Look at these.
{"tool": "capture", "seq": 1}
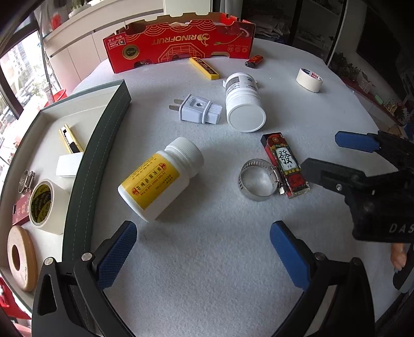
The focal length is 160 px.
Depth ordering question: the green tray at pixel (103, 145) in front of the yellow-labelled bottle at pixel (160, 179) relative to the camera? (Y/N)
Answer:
N
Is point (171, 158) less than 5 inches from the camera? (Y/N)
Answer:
Y
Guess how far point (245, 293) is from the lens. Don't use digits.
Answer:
Four inches
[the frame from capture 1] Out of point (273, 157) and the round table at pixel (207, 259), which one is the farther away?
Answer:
Point (273, 157)
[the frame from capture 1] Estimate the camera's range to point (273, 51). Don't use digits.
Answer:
Twelve inches
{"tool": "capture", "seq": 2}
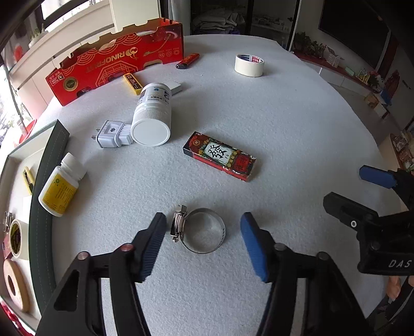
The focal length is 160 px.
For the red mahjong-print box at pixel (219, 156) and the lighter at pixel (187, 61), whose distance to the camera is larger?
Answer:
The lighter
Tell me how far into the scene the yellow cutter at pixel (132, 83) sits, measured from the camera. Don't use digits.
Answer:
Eight inches
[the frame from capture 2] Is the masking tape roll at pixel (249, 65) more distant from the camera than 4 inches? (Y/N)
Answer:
Y
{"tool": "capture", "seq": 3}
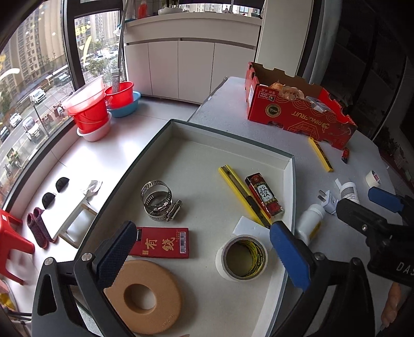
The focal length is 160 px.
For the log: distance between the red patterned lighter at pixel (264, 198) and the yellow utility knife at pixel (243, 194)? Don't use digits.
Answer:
One inch
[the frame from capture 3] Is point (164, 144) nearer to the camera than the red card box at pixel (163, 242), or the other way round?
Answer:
The red card box at pixel (163, 242)
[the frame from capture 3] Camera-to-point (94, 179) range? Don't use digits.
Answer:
Thirty-three inches
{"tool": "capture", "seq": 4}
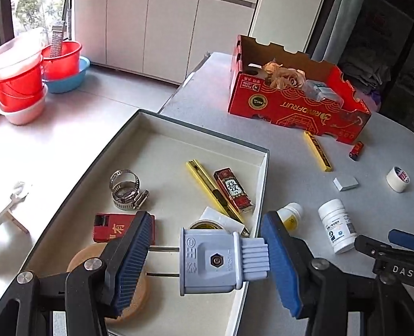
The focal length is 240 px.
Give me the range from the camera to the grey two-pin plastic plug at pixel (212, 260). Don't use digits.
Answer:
Four inches
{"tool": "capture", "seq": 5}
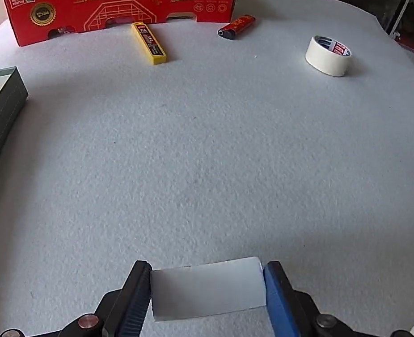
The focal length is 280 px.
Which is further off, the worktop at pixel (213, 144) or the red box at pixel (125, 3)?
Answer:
The red box
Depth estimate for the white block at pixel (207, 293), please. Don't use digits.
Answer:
Four inches
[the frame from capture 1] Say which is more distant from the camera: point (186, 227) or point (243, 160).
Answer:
Point (243, 160)
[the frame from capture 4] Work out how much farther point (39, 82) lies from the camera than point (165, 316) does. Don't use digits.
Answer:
Thirty-one inches
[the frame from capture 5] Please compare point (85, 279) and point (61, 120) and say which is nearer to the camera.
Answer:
Point (85, 279)
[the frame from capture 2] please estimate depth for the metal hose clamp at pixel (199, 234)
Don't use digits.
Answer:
Five inches
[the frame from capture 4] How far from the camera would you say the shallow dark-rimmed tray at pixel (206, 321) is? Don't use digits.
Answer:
Eight inches
